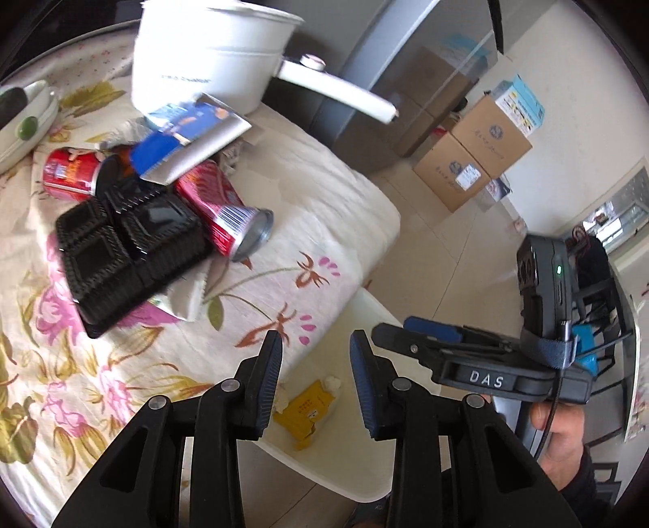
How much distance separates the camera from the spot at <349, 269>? About 10.1 in
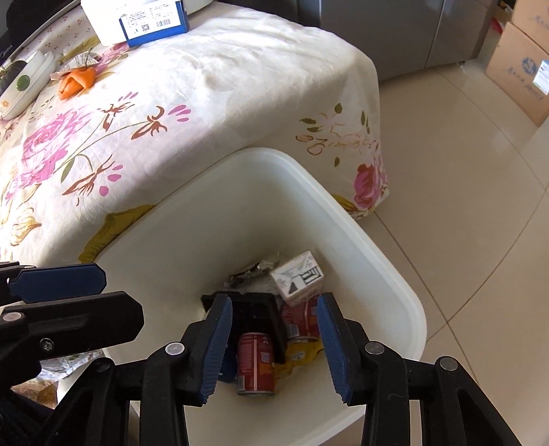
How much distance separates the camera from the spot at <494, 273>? About 16.2 in
